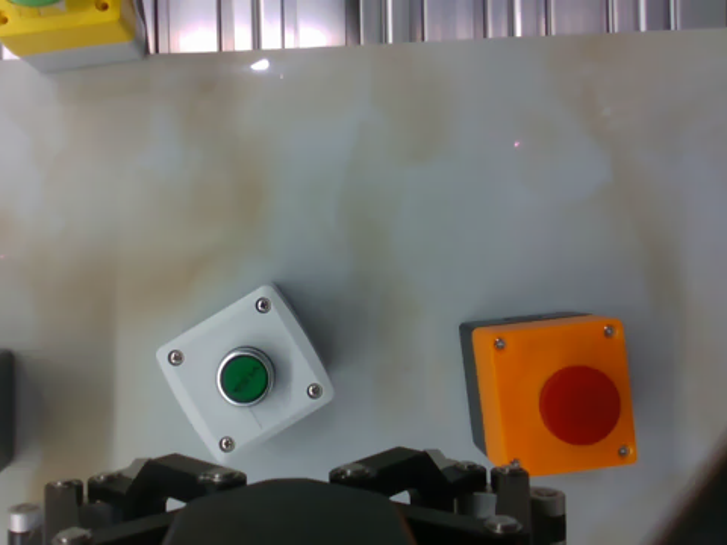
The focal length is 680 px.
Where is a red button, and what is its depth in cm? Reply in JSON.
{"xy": [579, 392], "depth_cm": 34.1}
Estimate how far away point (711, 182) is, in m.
0.428
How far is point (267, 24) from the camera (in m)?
0.425
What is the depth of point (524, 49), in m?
0.427
